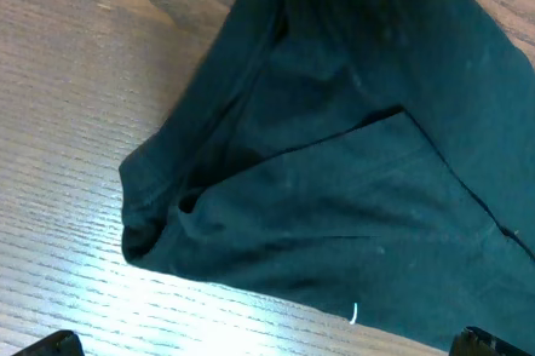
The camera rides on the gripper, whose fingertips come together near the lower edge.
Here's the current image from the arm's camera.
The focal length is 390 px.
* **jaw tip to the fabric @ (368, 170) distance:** 13.7 centimetres
